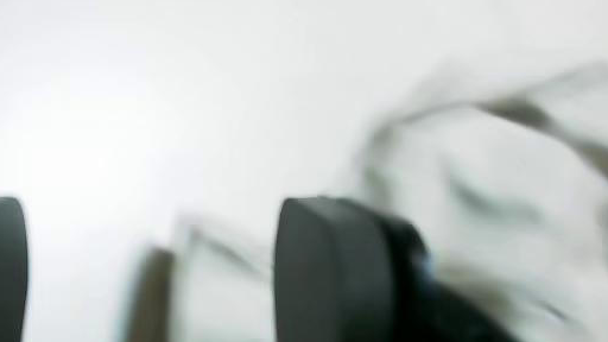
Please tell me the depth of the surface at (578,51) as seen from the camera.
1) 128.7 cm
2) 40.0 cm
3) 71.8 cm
2)
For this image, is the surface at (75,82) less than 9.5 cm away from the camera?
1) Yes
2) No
2)
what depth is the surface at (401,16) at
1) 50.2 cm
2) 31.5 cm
2)
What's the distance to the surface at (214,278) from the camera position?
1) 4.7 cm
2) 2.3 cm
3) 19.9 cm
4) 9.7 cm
3)
